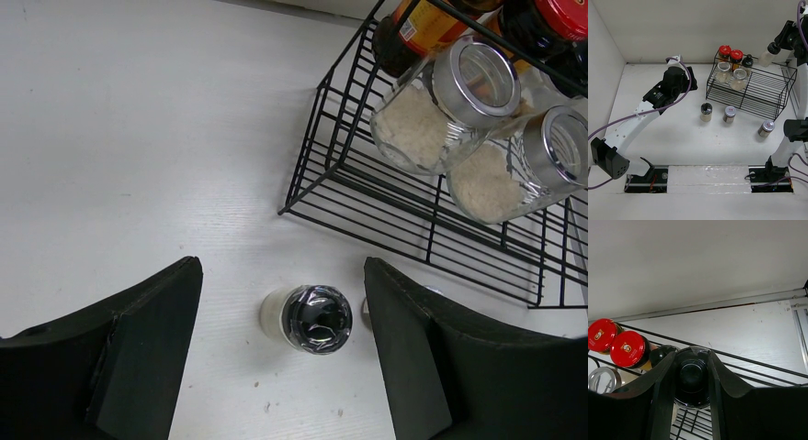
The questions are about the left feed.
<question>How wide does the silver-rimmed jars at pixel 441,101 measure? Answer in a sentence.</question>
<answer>My estimate is 3.1 inches.</answer>
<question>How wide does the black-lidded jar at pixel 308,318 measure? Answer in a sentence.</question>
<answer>My estimate is 2.3 inches.</answer>
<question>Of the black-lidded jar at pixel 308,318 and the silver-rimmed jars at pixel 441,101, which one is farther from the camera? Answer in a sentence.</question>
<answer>The black-lidded jar lies farther out.</answer>
